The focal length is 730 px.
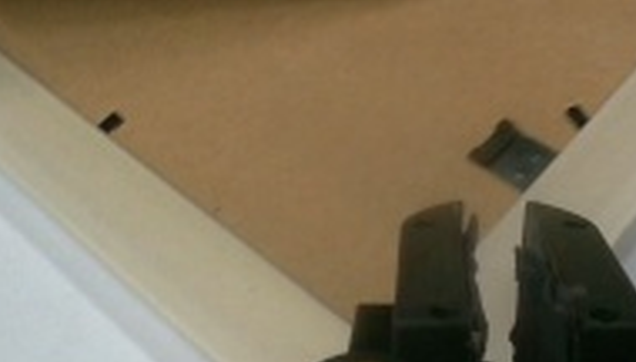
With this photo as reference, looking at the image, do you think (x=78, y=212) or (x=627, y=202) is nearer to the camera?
(x=627, y=202)

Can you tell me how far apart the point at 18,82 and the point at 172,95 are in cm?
4.4

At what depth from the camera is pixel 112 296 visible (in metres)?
0.185

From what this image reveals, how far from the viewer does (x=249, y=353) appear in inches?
5.58

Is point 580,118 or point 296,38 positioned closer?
point 580,118

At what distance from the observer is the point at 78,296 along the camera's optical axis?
187mm

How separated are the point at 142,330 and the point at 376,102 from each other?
0.080 m

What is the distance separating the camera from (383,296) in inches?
5.98

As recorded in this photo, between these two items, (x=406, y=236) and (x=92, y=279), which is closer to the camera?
(x=406, y=236)

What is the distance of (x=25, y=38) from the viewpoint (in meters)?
0.227

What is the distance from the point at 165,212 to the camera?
6.93 inches

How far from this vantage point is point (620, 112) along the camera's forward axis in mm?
164

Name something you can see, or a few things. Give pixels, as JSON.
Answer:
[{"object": "small metal hanger", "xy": [513, 149]}]

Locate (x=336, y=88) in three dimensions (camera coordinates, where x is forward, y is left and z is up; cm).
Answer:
(19.3, -0.6, 2.4)

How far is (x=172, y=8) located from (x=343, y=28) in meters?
0.053

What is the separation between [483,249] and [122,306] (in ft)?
0.292

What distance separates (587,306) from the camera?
7.3 cm

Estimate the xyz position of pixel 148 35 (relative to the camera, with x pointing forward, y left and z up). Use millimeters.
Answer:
(219, 47, 41)
